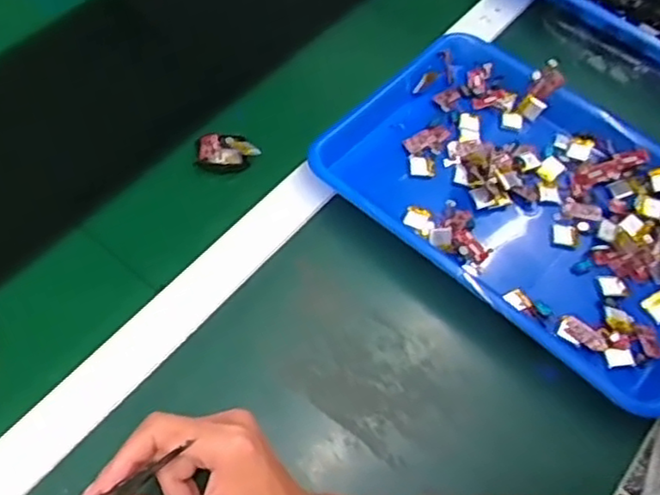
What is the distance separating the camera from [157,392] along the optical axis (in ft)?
1.503

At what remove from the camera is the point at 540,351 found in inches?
20.53

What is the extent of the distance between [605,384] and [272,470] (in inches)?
10.47

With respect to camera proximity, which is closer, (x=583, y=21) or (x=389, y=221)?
(x=389, y=221)

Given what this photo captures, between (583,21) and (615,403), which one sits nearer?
(615,403)

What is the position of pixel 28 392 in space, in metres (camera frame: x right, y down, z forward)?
(-0.220, 0.106, 0.452)

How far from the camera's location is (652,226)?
2.034 ft

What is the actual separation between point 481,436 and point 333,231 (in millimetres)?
194

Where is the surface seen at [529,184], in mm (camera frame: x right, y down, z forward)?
(168, -53, 627)

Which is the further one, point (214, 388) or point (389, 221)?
point (389, 221)

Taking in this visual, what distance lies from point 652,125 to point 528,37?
0.164 m

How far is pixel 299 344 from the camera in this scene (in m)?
0.506

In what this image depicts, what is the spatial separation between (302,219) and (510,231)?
0.171 meters

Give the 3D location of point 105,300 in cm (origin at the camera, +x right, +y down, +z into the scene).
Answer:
(-17.2, 4.0, 48.7)

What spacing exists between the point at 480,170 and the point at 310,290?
7.33 inches

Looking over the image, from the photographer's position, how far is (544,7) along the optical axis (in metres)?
0.768

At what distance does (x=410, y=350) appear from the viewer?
52.4 cm

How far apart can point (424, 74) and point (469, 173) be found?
0.383 ft

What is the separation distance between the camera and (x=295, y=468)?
45.9cm

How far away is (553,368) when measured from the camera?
524 mm

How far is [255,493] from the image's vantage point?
0.363 metres

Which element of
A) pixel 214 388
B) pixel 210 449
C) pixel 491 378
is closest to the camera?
pixel 210 449

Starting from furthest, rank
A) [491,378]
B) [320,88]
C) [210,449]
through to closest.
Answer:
1. [320,88]
2. [491,378]
3. [210,449]
